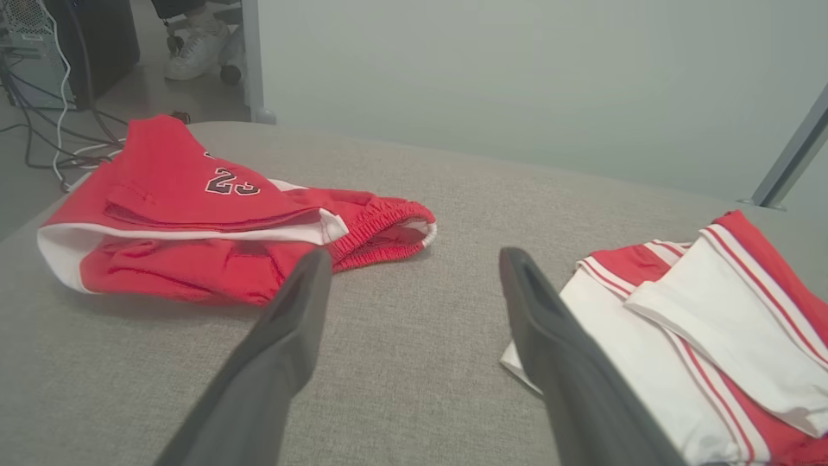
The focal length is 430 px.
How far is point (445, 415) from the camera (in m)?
0.234
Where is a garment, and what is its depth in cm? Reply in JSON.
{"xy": [183, 230], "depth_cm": 26.1}
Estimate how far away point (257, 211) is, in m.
0.282
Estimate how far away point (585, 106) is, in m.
0.758
